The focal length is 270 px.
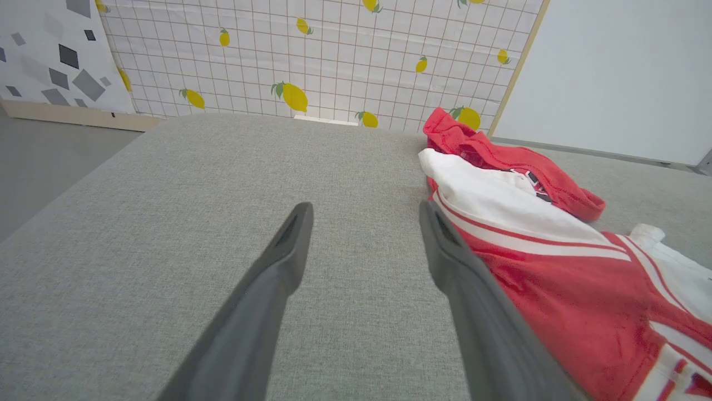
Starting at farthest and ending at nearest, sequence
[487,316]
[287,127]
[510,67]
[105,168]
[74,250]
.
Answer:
[510,67], [287,127], [105,168], [74,250], [487,316]

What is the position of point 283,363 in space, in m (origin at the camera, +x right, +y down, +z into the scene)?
(-0.041, 0.101, 0.154)

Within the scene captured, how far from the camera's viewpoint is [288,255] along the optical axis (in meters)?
0.08

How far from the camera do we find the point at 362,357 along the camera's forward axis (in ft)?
0.53

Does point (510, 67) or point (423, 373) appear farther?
point (510, 67)

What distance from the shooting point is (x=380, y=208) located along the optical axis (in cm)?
25.9

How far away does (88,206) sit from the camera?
24.0 centimetres

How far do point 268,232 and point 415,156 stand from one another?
0.21 meters

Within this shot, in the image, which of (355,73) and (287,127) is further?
(355,73)

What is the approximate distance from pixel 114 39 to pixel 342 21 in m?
0.69

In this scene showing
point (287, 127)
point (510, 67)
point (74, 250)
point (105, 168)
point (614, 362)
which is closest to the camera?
point (614, 362)

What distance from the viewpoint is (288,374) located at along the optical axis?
0.15 meters

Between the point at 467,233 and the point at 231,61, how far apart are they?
868 mm

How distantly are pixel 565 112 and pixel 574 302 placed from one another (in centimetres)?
118.4

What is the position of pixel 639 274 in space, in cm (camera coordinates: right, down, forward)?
(19.1, 5.6, 17.1)

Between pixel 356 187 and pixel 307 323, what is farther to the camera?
pixel 356 187

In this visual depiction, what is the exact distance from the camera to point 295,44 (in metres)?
0.78

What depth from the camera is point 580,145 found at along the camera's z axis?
44.82 inches

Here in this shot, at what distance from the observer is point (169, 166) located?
0.29m

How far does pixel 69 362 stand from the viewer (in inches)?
5.62

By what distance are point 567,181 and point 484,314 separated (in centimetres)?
29.5

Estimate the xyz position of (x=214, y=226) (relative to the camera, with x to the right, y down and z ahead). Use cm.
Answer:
(-11.8, 3.0, 22.6)

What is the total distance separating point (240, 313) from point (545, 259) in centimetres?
20.8
